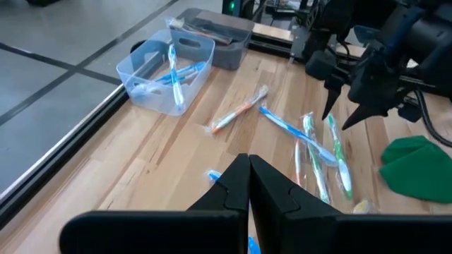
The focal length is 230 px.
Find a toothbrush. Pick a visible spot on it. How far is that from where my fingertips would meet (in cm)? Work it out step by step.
Where the fingertips would meet: pixel (248, 168), depth ≈ 11.0 cm
Toothbrush: pixel (328, 158), depth ≈ 40.1 cm
Forward = object depth - fingertip depth = 40.1 - 11.0 = 29.1 cm
Right of the fingertips ≈ 16.8 cm
Down from the fingertips ≈ 3.3 cm
Straight-line distance = sqrt(forward^2 + right^2 + down^2) = sqrt(29.1^2 + 16.8^2 + 3.3^2) = 33.8 cm
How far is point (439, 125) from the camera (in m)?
0.510
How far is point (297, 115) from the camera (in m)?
0.495
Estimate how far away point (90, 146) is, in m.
0.396
